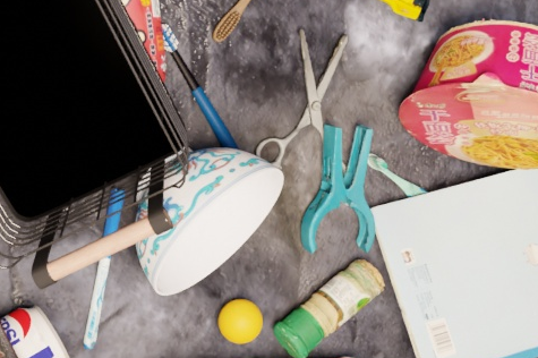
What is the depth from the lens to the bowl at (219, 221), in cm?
87.5
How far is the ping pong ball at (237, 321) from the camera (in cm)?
93.9
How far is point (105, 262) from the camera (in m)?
0.890
